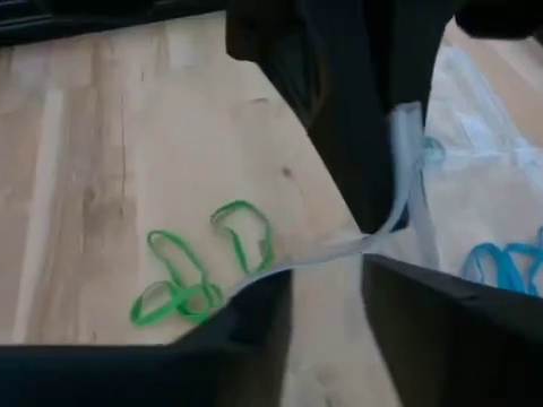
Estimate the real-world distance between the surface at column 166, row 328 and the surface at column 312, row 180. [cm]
16.0
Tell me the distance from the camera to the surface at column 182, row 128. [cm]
35.5
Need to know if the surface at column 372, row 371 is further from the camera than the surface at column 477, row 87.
no
